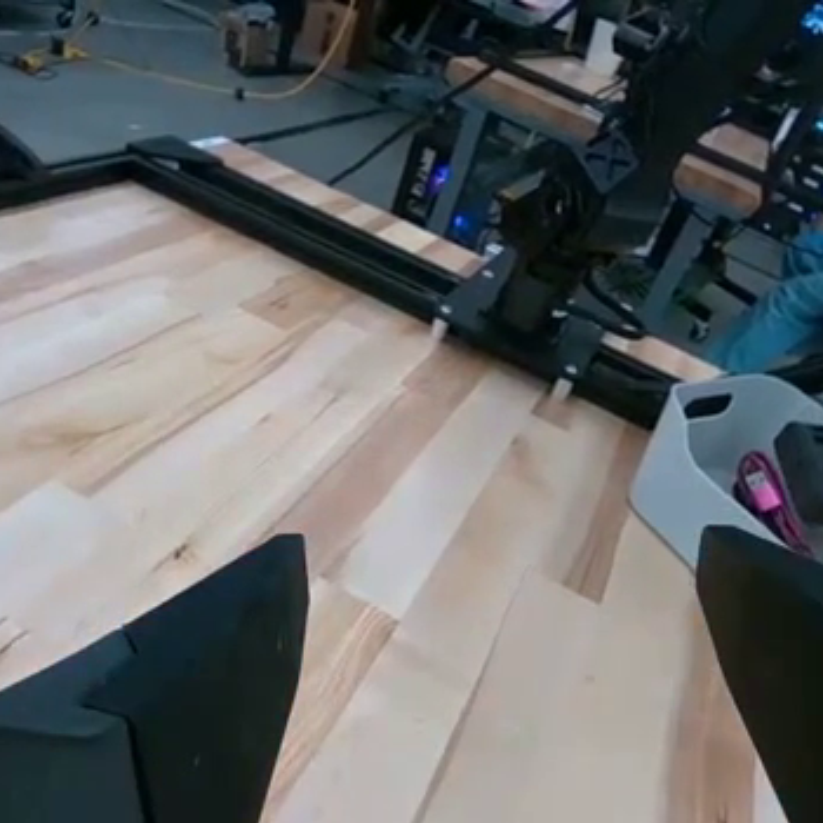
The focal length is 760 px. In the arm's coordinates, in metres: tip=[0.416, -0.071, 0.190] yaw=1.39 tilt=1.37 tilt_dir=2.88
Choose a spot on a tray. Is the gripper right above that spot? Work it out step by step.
Tray: at (706, 436)
Where the gripper would land: below the picture
Gap right in the picture ≈ 0.236 m
Gap up in the picture ≈ 0.353 m
Picture right, in the arm's axes = (cos(yaw), sin(yaw)) = (cos(1.39), sin(1.39)) = (0.180, 0.984)
Picture up, in the arm's axes = (-sin(yaw), cos(yaw)) = (-0.984, 0.180)
Move = gap right × picture right + gap up × picture up = 0.236 × (0.180, 0.984) + 0.353 × (-0.984, 0.180) = (-0.305, 0.296) m
New position = tip + move = (0.416, -0.071) + (-0.305, 0.296) = (0.111, 0.225) m
Length of the move = √((-0.305)² + 0.296²) = 0.425 m
Lined up (within 0.02 m)? 0.425 ≥ 0.02, so no
